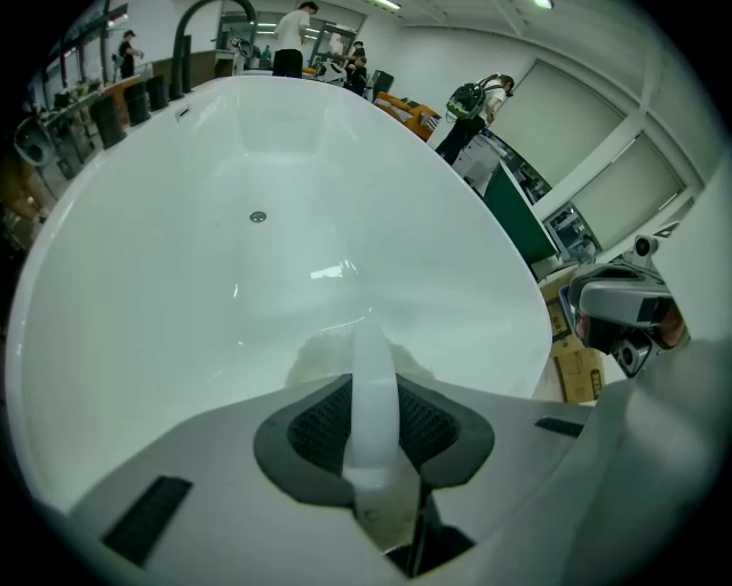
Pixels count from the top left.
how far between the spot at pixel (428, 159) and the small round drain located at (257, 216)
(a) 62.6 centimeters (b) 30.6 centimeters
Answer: (a) 62.6 centimeters
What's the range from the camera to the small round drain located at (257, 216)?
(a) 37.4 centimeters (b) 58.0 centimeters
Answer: (b) 58.0 centimeters
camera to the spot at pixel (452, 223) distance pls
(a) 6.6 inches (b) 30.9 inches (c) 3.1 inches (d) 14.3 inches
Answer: (d) 14.3 inches
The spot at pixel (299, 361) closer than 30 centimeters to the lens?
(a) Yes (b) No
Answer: (b) No
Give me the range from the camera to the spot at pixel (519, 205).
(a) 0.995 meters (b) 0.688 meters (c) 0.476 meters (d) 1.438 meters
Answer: (d) 1.438 meters
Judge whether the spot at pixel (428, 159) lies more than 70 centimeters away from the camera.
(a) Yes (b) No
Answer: (b) No
